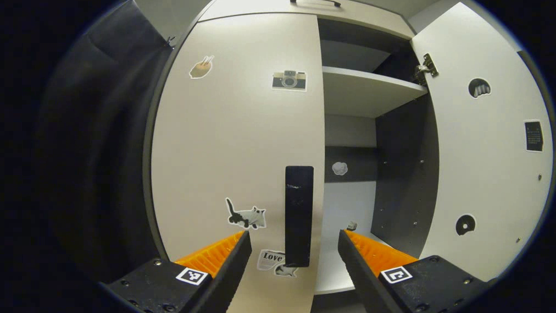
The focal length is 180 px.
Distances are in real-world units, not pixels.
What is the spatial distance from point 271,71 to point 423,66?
12.29 inches

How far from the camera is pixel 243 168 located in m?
0.208

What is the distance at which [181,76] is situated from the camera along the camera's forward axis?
21.9 centimetres

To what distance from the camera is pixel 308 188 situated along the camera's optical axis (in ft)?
0.586

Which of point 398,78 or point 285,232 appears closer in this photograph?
point 285,232

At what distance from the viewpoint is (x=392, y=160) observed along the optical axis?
40.0cm

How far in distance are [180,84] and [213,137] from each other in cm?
11.7

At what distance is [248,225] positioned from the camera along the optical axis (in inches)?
8.08

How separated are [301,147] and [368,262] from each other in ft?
0.520

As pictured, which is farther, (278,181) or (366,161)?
(366,161)

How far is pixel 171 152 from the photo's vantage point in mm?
211

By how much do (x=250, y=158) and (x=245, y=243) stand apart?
0.370 feet

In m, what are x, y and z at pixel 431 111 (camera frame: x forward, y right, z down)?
(0.239, 0.304, -0.104)

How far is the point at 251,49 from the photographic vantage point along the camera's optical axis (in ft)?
0.718

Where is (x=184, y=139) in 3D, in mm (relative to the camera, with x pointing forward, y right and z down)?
(212, -127, -25)

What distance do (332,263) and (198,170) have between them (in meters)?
0.393

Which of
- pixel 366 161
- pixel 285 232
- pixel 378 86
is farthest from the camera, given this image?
pixel 366 161

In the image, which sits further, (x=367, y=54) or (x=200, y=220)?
(x=367, y=54)

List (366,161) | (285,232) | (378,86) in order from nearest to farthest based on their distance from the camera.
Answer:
(285,232) → (378,86) → (366,161)

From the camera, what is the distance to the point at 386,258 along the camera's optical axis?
7.7 centimetres

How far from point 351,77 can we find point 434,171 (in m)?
0.263

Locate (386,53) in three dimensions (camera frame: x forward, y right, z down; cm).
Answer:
(34.0, 29.4, -33.0)

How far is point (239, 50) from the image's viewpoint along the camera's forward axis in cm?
21.9
